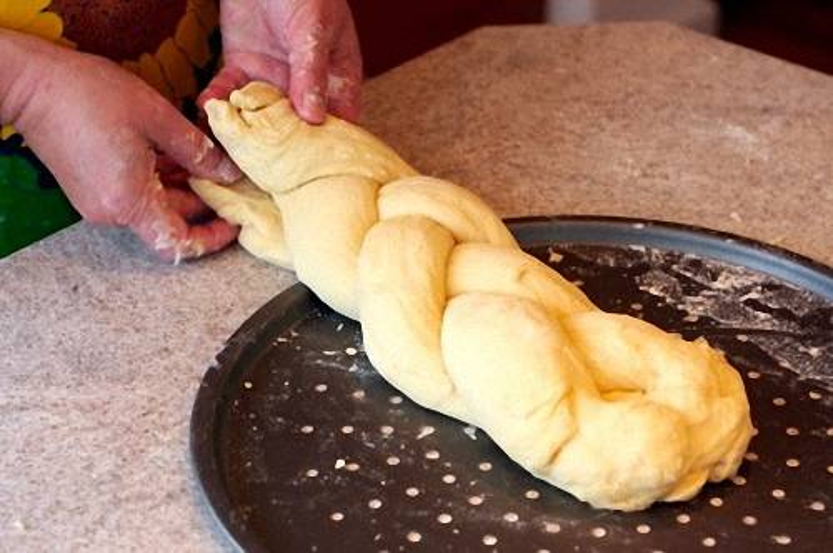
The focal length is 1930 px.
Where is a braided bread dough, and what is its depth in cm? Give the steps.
Position in the image: (477, 313)
Edge pixels: (207, 109), (722, 478)
Apparent size = √((722 - 207)² + (478 - 109)²) = 634 px
Actual size ≈ 31.0 cm
Depth = focal length × actual size / apparent size = 1930 × 31.0 / 634 = 94.4 cm
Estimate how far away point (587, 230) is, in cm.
107.8
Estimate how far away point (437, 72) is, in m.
1.32
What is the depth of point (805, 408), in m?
0.95
